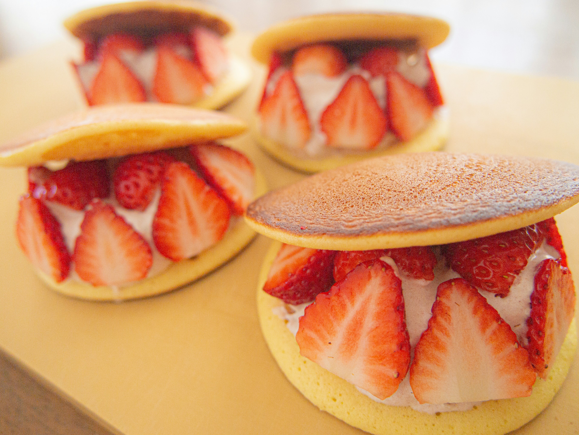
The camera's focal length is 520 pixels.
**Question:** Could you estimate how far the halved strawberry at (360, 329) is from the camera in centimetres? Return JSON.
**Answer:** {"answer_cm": 14.9}

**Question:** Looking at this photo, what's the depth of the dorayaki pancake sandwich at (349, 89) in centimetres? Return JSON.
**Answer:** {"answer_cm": 22.8}

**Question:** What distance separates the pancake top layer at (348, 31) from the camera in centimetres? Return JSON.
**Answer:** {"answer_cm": 21.9}

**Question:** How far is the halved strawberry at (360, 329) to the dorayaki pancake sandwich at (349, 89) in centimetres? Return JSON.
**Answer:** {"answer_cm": 11.8}

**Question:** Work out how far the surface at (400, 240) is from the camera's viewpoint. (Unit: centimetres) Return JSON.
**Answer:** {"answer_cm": 12.8}

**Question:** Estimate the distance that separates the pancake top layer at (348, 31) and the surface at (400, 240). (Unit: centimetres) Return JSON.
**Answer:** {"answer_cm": 12.4}

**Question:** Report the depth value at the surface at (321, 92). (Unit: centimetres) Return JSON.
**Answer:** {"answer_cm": 23.9}

